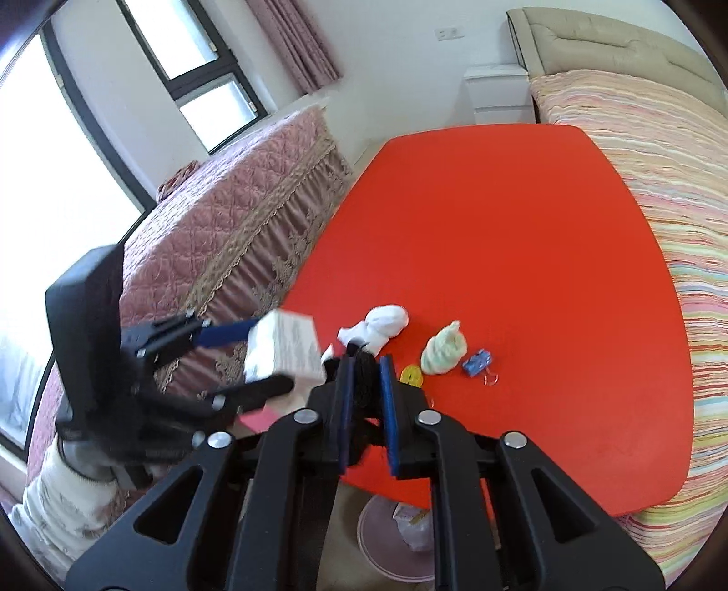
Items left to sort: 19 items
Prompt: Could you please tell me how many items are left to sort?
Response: There are 19 items left to sort.

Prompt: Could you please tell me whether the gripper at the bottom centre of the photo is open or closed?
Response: Mostly closed, with a narrow gap

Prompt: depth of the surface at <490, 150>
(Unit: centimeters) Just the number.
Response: 46.6

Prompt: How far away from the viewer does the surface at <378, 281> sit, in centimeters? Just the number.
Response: 35.7

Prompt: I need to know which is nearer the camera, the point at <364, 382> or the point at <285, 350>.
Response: point at <364, 382>

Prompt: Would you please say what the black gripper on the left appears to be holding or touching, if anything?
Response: It appears to be holding a white, box-shaped object.

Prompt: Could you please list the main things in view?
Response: Red table, striped bed, pink quilted furniture, small objects, bowl, grippers, window, nightstand

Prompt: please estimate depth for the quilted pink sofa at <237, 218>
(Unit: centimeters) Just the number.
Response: 48.6

